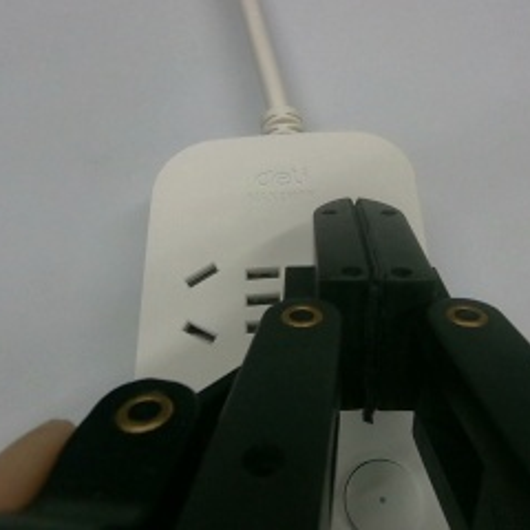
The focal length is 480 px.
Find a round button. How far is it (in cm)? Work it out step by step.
Pixel: (380, 497)
Opposite edges: (345, 494), (418, 494)
Apparent size = 418 - 345 = 73 px
True size ≈ 1.4 cm
Depth = focal length * true size / apparent size = 480 * 1.4 / 73 = 9.2 cm
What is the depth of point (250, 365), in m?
0.07
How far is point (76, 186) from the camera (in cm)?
16.7
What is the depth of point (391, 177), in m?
0.13
